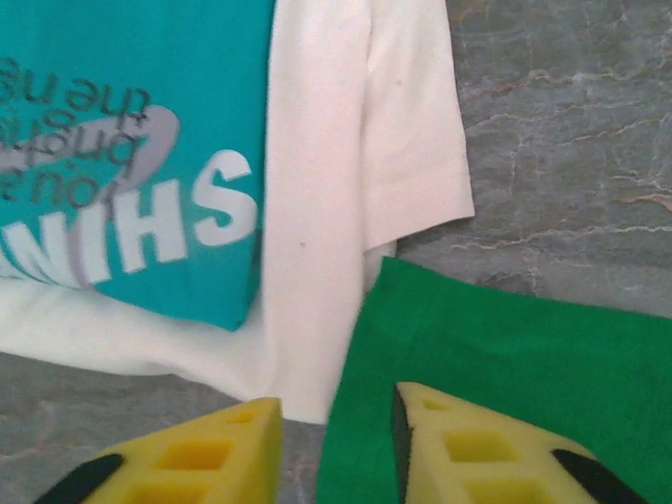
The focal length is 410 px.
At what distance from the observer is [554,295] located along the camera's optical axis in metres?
0.134

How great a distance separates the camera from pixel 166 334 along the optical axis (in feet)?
0.533

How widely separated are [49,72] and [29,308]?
111 mm

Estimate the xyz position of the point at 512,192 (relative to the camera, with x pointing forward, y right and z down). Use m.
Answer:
(0.142, 0.063, -0.021)

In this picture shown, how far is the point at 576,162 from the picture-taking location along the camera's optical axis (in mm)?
136

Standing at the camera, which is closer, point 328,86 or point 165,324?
point 328,86

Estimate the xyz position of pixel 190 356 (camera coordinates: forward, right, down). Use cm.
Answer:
(15.8, -5.4, 4.0)

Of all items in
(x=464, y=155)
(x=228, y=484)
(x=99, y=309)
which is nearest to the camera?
(x=228, y=484)

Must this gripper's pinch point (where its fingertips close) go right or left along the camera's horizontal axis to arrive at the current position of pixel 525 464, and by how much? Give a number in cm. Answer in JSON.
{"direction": "right", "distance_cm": 2.8}

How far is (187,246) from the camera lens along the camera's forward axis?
15.0 cm

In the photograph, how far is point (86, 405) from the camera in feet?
0.666

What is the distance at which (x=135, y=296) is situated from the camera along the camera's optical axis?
0.515 ft

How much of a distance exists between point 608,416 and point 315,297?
0.317 ft

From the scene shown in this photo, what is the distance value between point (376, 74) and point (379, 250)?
0.062 meters

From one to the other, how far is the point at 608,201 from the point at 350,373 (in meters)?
0.101

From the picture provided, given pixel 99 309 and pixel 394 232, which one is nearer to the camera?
pixel 394 232

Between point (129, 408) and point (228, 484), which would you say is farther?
point (129, 408)

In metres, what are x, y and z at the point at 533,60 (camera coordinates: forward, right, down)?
(0.144, 0.072, -0.068)

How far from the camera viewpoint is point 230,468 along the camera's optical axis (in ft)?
0.214

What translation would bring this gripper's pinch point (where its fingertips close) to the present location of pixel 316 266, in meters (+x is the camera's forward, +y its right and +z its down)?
(0.048, -0.006, -0.030)

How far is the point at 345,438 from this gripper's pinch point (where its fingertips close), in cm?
6.1

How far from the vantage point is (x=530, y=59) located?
0.145 m

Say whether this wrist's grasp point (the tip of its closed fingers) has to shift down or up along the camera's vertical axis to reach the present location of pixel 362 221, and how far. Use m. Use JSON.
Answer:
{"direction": "up", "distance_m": 0.046}

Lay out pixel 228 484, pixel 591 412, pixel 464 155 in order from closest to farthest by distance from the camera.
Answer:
pixel 228 484 → pixel 591 412 → pixel 464 155

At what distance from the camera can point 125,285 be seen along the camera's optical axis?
156mm

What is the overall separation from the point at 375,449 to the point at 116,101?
16.9 cm

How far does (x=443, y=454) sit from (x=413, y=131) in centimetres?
10.9
